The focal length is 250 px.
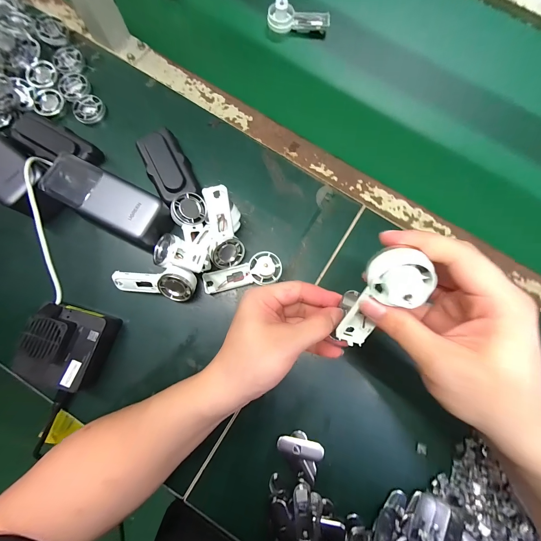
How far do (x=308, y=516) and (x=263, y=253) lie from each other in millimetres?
285

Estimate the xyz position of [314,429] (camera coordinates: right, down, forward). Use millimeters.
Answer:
(50, 180, 286)

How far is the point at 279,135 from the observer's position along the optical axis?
0.354 meters

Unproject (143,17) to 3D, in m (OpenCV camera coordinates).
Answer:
(-0.195, -0.389, 0.390)

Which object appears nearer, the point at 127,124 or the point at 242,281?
the point at 242,281

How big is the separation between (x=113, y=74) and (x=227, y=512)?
22.35 inches

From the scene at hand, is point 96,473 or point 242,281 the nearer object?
point 96,473

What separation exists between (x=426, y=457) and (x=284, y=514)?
0.547 feet

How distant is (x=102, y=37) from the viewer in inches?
13.67

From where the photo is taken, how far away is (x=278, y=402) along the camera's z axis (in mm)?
290

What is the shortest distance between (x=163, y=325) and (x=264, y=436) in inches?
6.70

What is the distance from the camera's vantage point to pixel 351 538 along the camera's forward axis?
26.7 centimetres

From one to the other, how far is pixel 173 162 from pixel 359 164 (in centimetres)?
27.2

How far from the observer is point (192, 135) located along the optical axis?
349 millimetres

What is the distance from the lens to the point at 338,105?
1.275 ft

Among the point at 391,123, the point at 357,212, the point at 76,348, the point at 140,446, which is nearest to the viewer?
the point at 140,446

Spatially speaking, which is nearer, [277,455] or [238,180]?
[277,455]

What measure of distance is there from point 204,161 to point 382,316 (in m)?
0.293

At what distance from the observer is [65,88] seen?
34.5 centimetres

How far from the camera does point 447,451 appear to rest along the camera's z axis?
0.284 m

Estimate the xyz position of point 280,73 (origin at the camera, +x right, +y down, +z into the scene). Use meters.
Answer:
(0.016, -0.306, 0.393)

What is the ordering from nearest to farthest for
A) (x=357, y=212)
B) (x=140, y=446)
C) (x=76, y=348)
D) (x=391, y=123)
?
(x=140, y=446), (x=76, y=348), (x=357, y=212), (x=391, y=123)

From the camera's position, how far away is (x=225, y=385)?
0.201 m
